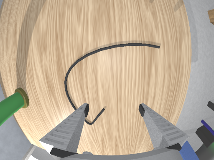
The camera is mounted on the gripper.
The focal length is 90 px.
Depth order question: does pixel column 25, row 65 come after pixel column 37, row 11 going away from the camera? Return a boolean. True
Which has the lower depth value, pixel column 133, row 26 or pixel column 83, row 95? pixel column 133, row 26
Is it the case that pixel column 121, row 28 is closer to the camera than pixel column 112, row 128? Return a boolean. True
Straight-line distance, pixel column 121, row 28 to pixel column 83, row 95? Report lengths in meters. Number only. 0.200
